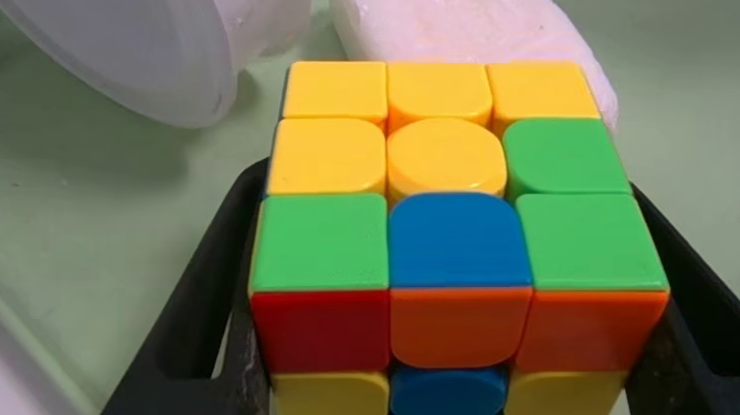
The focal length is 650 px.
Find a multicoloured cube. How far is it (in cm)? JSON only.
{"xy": [459, 277], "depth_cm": 9.0}
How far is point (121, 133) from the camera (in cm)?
19.0
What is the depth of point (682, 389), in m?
0.09
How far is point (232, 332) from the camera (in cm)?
8.9
